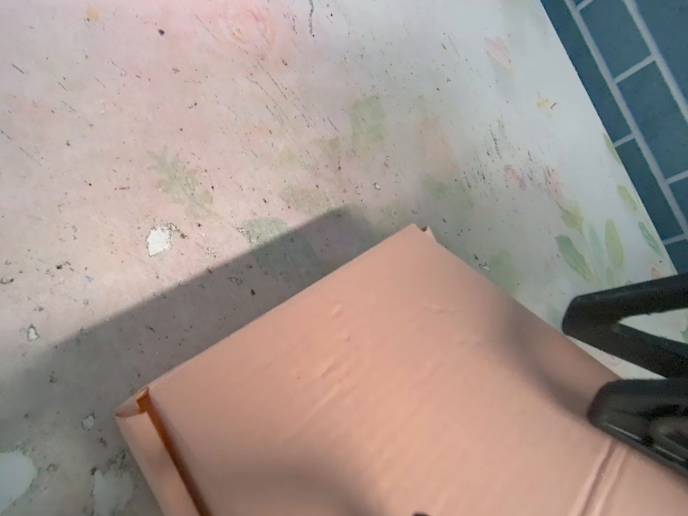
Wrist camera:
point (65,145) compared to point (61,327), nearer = point (61,327)
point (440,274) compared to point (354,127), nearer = point (440,274)
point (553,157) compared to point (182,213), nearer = point (182,213)
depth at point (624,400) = 5.4 in
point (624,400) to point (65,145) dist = 8.3 in
